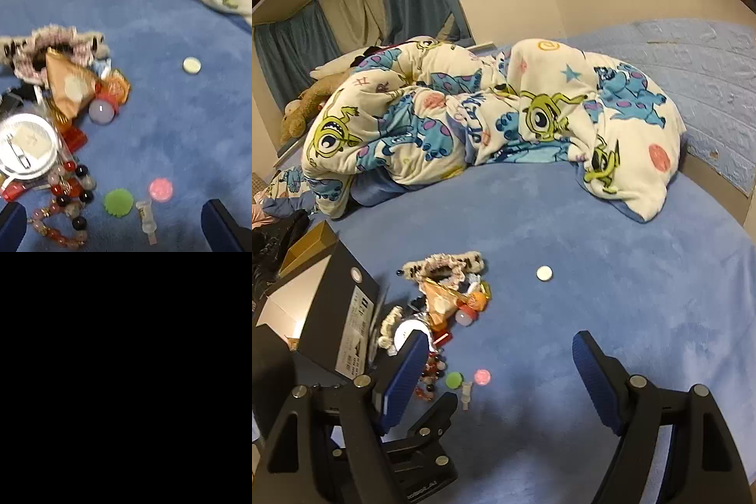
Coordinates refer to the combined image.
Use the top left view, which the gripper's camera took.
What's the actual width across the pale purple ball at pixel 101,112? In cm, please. approx. 2.4 centimetres
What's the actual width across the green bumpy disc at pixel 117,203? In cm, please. approx. 2.3 centimetres
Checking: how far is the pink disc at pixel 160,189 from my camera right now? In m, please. approx. 0.180 metres
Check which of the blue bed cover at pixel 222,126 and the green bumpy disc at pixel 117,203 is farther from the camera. the blue bed cover
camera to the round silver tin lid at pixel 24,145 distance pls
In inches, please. approx. 6.9 inches
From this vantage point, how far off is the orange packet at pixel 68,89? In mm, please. approx. 194 millimetres
